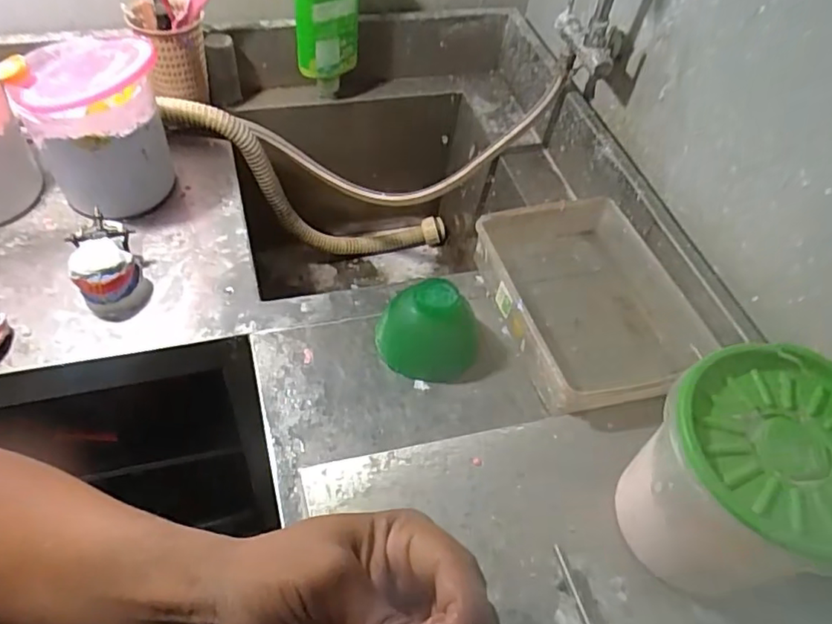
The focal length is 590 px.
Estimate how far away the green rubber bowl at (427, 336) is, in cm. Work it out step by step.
Opposite edges: (427, 278), (427, 383)
Physical span ≈ 11.8 cm
Span in pixels = 383 - 278 = 105 px
Depth = focal length * physical span / span in pixels = 590 * 11.8 / 105 = 66.3 cm
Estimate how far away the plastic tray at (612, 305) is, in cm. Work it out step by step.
Opposite edges: (548, 204), (643, 400)
Physical span ≈ 26.3 cm
Span in pixels = sqrt((643 - 548)^2 + (400 - 204)^2) = 218 px
Depth = focal length * physical span / span in pixels = 590 * 26.3 / 218 = 71.2 cm
